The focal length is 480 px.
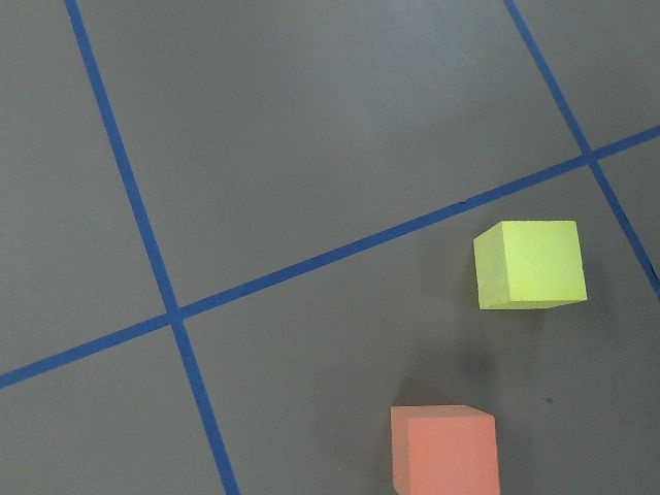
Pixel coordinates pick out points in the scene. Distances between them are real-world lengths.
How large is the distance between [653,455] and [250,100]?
0.463 meters

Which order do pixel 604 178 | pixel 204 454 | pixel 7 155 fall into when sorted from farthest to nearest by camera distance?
pixel 604 178, pixel 7 155, pixel 204 454

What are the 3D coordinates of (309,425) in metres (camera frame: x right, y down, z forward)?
(-0.016, 0.140, 0.382)

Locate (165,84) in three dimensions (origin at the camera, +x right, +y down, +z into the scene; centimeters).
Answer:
(-14.9, -15.0, 43.2)

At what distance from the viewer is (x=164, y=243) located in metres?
0.402

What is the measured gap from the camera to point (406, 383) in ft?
1.293

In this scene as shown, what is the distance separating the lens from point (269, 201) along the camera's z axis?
1.369ft

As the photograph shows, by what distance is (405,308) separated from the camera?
407 mm

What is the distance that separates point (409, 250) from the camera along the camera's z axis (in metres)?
0.418

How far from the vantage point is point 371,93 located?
0.447 m

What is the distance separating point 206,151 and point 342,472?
292 millimetres

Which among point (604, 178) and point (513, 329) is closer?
point (513, 329)

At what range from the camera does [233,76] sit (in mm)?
440

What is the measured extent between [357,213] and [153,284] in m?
0.182

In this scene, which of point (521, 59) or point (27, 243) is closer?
point (27, 243)

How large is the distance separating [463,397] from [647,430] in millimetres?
160

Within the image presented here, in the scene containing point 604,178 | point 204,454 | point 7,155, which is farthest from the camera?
point 604,178

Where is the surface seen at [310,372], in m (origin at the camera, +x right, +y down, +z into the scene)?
(-0.016, 0.100, 0.390)

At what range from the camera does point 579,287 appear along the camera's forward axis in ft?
1.176

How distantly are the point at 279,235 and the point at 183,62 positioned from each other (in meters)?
0.186

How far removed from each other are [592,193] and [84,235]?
17.81 inches

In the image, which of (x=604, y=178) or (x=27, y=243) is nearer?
(x=27, y=243)

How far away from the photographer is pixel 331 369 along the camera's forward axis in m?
0.392
